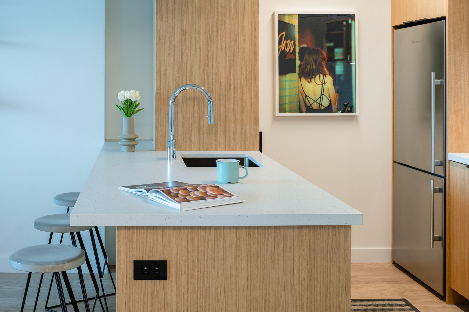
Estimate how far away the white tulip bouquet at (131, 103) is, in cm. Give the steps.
Opposite edges: (115, 104), (139, 104)
True size ~ 14.9 cm
Apparent size = 139 - 115 = 24 px
Focal length ~ 390 px
Distance = focal length * true size / apparent size = 390 * 14.9 / 24 = 242.1 cm
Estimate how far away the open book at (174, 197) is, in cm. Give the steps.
Opposite edges: (119, 188), (241, 199)
True size ~ 36.0 cm
Apparent size = sqrt((241 - 119)**2 + (199 - 188)**2) = 122 px
Distance = focal length * true size / apparent size = 390 * 36.0 / 122 = 115.1 cm
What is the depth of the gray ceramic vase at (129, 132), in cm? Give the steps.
Opposite edges: (128, 117), (128, 151)
True size ~ 21.0 cm
Apparent size = 151 - 117 = 34 px
Distance = focal length * true size / apparent size = 390 * 21.0 / 34 = 240.9 cm
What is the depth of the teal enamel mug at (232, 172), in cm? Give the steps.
Opposite edges: (216, 171), (248, 171)
True size ~ 11.9 cm
Apparent size = 248 - 216 = 32 px
Distance = focal length * true size / apparent size = 390 * 11.9 / 32 = 145.0 cm
